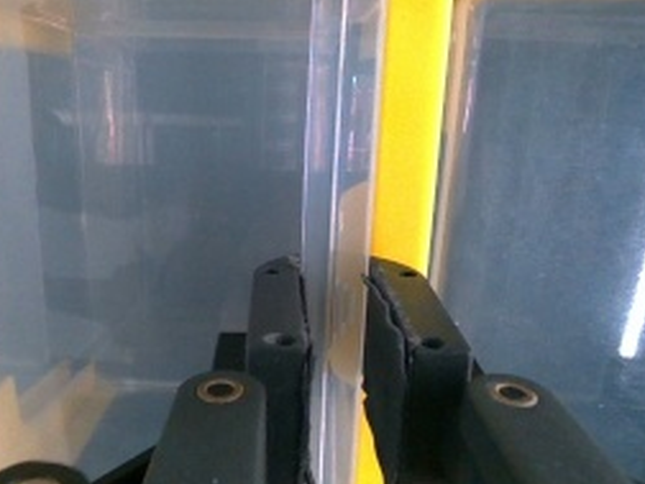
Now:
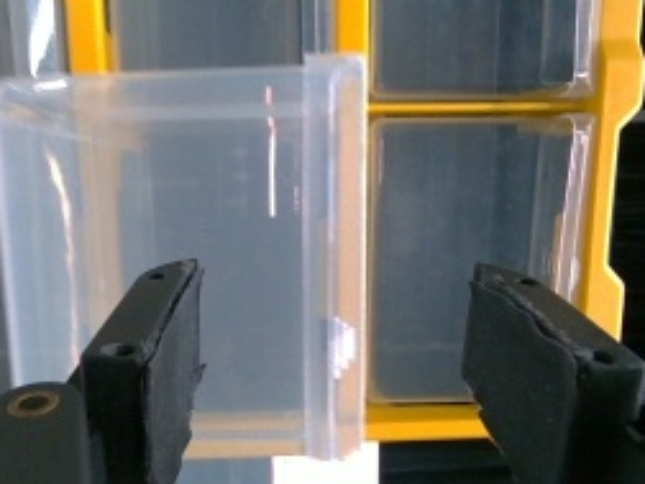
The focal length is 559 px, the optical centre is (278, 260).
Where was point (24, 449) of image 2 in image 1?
on the gripper
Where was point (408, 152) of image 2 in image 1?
[536, 63]
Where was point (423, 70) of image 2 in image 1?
out of view
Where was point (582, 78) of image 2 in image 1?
out of view
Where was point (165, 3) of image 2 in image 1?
out of view
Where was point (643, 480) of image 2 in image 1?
on the gripper
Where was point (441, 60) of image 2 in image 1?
out of view
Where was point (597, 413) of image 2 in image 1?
on the gripper
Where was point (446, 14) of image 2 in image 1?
out of view
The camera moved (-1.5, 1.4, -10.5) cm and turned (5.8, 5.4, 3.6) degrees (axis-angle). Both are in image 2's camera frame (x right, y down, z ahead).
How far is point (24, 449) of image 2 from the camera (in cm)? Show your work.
Same point in image 1: it moves with the camera, so can't triangulate
Estimated depth ~ 5.8 cm
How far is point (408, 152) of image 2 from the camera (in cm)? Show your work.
Same point in image 1: (536, 63)
Lens distortion: small
With the camera's turn undone = (536, 63) rotated by (-5.8, -5.4, -3.6) degrees = (458, 117)
Disparity in x = 458 - 408 = 50 px
Pixels from centre = 458 - 278 = 180 px
Depth = (focal length * move right - pixels from centre * move ahead) / disparity = (559 * (-1.5) - 180 * (-10.5)) / 50 = (-838.5 - (-1890)) / 50 = 1051.5 / 50 = 21.0 cm
